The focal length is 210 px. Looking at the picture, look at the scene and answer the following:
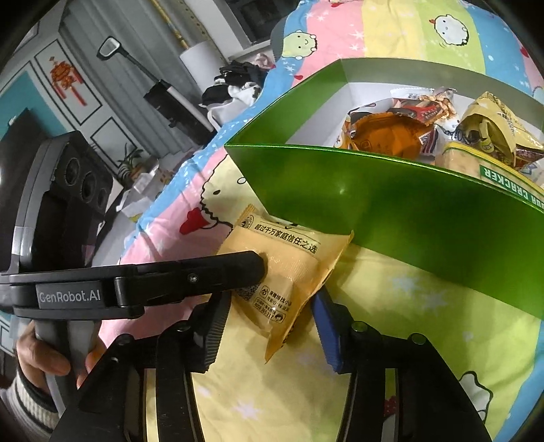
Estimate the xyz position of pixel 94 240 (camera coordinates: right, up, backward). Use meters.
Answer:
(-0.135, -0.006, -0.119)

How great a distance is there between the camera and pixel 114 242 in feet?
4.237

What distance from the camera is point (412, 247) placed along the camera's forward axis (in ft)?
0.291

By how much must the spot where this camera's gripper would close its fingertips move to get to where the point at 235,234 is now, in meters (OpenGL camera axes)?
(-0.024, 0.035, -0.010)

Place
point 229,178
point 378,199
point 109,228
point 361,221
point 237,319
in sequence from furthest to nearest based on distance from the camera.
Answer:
1. point 109,228
2. point 229,178
3. point 237,319
4. point 361,221
5. point 378,199

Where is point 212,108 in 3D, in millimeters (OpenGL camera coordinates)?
(-147, 317, -453)

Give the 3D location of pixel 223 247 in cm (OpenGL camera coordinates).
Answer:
(-3.2, -1.0, -14.1)

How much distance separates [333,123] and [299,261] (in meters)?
0.170

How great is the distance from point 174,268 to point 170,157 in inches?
78.51

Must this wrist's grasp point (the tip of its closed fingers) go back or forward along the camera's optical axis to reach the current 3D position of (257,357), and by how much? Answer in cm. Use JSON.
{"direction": "back", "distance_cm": 1.8}

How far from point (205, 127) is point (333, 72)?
1.121m

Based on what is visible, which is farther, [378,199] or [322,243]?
[322,243]

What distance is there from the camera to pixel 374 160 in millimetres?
64

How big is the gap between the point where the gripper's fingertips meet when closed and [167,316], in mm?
95

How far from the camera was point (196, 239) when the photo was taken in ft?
0.591

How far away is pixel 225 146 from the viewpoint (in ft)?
0.387

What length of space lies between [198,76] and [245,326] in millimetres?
1027

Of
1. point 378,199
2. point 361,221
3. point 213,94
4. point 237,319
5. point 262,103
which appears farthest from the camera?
point 213,94

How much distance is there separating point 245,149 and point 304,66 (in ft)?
1.166

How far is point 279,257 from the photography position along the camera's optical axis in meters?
0.113

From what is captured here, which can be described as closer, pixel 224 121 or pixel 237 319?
pixel 237 319

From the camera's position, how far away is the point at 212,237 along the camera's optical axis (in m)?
0.177

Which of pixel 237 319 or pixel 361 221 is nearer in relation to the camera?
pixel 361 221

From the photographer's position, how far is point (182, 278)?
3.19 inches

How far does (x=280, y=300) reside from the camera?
4.07 inches

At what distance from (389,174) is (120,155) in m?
2.332

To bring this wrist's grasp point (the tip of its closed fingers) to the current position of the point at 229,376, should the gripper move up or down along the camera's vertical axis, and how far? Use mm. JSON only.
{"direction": "down", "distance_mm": 54}
